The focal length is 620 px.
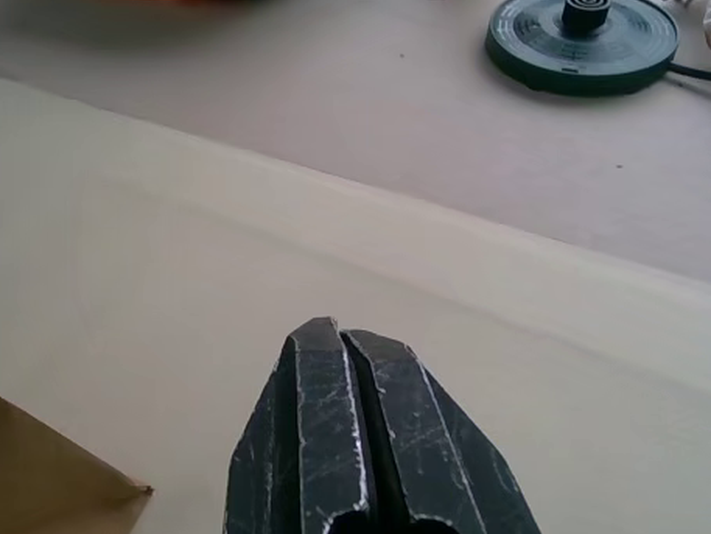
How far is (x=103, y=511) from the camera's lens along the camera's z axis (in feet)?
0.711

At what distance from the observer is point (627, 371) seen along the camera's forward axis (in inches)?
10.12

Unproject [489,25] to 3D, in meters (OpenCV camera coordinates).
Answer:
(0.085, -0.154, 0.402)

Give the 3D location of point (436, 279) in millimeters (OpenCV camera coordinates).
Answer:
(37, 6, 289)

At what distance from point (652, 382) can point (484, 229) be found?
0.100m

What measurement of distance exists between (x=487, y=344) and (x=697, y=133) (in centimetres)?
19.2

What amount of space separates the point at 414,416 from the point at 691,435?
0.213 meters

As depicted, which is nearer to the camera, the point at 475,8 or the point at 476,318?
the point at 476,318

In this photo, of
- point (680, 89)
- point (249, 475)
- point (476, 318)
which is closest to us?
point (249, 475)

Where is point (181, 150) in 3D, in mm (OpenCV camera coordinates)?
(-103, -69, 354)

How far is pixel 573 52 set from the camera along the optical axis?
381 mm

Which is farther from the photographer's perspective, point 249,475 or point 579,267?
point 579,267

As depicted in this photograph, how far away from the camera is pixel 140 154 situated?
0.352 metres

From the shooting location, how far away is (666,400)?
0.815 feet

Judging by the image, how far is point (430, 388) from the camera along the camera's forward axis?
0.242 feet

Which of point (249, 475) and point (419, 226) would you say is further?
point (419, 226)

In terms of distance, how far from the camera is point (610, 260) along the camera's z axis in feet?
0.967

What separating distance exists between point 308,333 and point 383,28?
0.391 m

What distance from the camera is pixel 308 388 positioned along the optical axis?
70 millimetres

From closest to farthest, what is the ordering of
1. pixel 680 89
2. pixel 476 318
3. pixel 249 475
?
pixel 249 475
pixel 476 318
pixel 680 89

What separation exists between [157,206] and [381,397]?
0.922ft

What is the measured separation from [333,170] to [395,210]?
46 mm

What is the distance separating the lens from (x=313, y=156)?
347 millimetres
